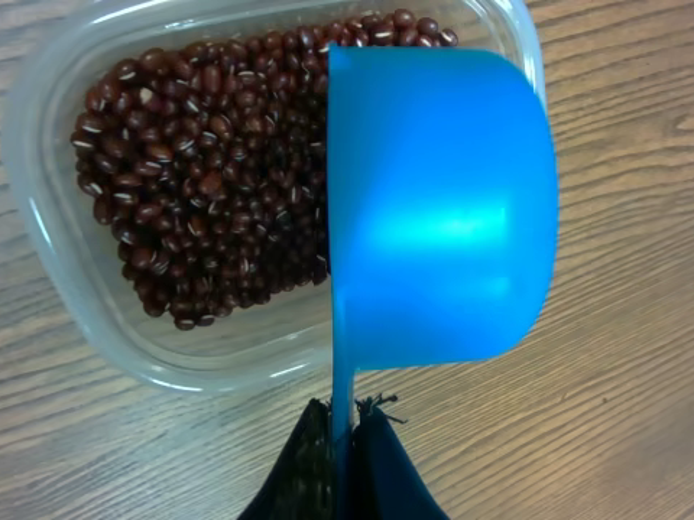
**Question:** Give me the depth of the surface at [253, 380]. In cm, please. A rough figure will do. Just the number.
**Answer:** 23

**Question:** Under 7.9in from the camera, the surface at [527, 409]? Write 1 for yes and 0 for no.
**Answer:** 0

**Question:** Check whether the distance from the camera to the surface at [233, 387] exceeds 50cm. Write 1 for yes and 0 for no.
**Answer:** 0

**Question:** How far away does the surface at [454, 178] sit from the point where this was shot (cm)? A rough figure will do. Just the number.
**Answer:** 9

